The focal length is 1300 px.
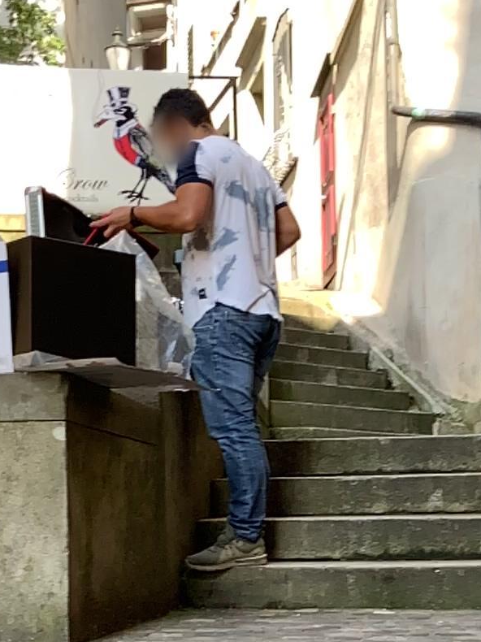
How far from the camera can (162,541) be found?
4.01 meters

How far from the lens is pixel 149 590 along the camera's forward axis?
3788 mm

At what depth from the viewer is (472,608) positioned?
12.3ft

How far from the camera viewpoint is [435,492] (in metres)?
4.71

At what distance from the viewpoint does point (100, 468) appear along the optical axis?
3.28 m

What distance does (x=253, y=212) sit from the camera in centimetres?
454

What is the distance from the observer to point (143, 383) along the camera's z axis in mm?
3283
